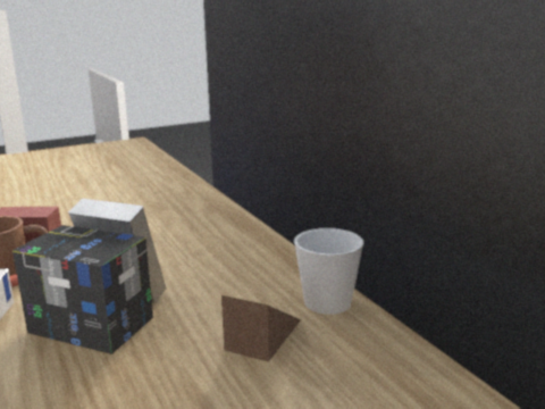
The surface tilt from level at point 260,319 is 90 deg.
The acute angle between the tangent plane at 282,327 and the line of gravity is 0 deg.
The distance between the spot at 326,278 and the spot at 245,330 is 12.3 cm.
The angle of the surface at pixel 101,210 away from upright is 73 deg.
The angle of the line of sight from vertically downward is 71 deg.
